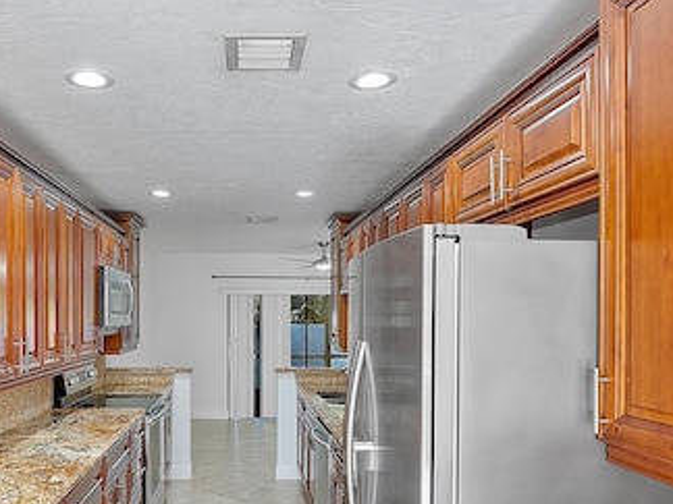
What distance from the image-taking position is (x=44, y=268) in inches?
120

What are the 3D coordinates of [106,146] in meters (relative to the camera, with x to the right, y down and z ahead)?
(-1.09, -0.50, 2.96)

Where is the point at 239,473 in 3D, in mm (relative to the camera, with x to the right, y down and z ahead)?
(-940, 2159, 5937)

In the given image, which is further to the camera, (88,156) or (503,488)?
(88,156)

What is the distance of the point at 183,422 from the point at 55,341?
2.71 meters

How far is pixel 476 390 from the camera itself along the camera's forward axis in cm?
162

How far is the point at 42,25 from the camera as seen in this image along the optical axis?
1.71 metres

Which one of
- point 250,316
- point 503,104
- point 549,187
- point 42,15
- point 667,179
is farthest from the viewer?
point 250,316

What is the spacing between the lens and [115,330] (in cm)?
461

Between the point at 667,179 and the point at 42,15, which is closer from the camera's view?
the point at 667,179

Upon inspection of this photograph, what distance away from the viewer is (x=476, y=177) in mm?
2565

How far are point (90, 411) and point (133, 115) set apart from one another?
86.4 inches

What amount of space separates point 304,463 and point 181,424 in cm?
132

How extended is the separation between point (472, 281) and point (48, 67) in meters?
1.45

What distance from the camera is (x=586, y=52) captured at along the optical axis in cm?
185

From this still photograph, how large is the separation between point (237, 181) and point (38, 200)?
3.92 feet

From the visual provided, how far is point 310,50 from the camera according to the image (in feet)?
6.45

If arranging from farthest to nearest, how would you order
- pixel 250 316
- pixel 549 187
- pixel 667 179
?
pixel 250 316 > pixel 549 187 > pixel 667 179

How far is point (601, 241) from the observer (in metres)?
1.59

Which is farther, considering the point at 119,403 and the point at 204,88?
the point at 119,403

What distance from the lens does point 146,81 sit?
2147 mm

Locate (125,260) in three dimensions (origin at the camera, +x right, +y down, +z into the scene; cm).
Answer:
(-177, 7, 517)

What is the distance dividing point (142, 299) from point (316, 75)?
23.2ft
